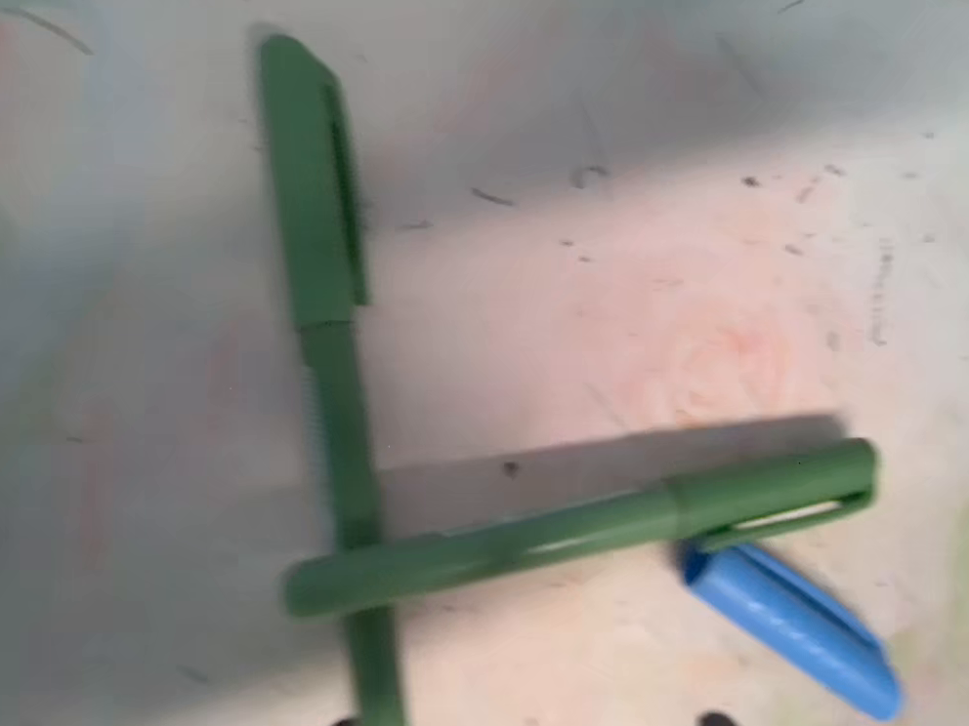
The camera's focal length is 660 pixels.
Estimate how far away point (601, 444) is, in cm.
15.5
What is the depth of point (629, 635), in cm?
15.2
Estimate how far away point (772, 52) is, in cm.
18.0
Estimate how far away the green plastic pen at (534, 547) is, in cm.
14.6
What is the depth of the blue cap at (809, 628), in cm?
15.7
